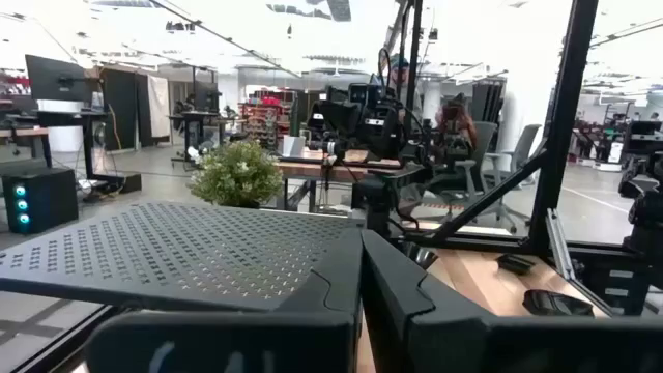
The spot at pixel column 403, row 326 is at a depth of 6.3 cm.
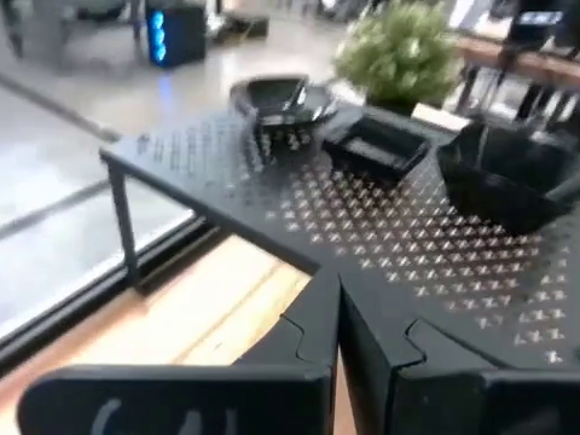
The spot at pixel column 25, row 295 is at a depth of 139.5 cm.
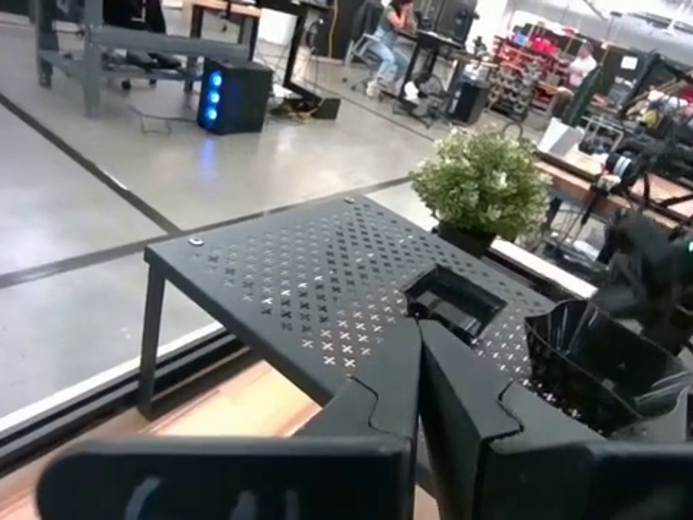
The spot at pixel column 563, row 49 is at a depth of 410.5 cm.
